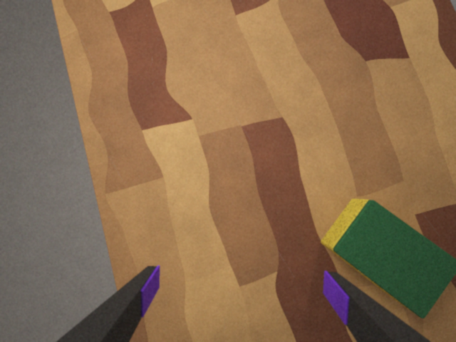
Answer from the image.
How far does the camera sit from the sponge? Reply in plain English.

Estimated at 20.6 cm.

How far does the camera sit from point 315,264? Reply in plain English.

Estimated at 24.6 cm.

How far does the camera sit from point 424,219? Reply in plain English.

Estimated at 24.4 cm.

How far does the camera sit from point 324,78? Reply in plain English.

Estimated at 26.7 cm.

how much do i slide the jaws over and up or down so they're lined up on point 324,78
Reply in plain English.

About 11.3 cm to the right and 18.0 cm up.

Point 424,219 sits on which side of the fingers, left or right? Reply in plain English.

Right, no doubt.

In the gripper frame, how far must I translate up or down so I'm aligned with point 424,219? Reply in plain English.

It's 0.8 cm up.

